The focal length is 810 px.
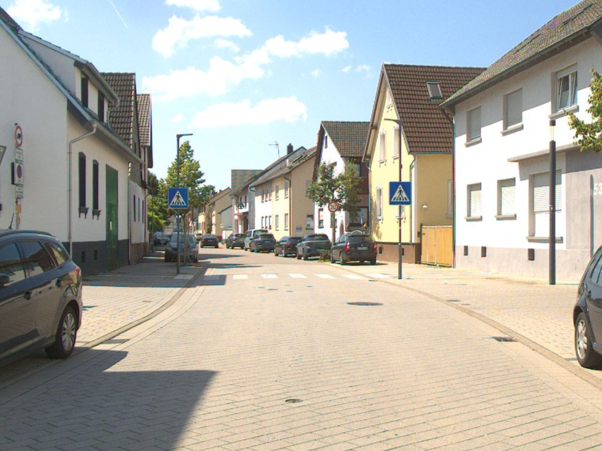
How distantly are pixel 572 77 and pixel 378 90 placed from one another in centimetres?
2021

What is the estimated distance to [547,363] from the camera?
9.45 m

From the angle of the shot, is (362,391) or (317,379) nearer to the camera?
(362,391)

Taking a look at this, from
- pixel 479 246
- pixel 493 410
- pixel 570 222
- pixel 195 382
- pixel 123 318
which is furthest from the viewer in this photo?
pixel 479 246

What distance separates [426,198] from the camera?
3896 cm

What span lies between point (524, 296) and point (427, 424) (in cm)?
1252

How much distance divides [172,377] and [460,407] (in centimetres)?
331

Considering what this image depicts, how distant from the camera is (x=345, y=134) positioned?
55570mm

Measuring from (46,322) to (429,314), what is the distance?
25.8 ft

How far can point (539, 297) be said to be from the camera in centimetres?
1795

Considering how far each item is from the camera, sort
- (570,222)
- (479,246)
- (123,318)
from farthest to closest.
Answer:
(479,246), (570,222), (123,318)

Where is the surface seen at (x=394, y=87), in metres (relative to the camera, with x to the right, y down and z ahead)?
(4.81, -6.80, 41.59)

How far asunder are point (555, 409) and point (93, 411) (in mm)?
4004

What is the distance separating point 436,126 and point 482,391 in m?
33.1

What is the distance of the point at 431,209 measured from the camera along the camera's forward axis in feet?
128

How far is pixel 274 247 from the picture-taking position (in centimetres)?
7045

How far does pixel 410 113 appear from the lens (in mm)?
40310

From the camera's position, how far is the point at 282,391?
7655 millimetres

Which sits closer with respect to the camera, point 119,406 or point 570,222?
point 119,406

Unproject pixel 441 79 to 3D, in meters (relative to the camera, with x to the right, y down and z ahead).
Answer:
(7.41, -7.36, 42.43)

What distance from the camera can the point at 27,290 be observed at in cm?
878

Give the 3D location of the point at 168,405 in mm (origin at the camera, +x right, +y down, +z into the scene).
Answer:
(-1159, 1504, 7177)

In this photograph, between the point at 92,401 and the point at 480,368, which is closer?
the point at 92,401
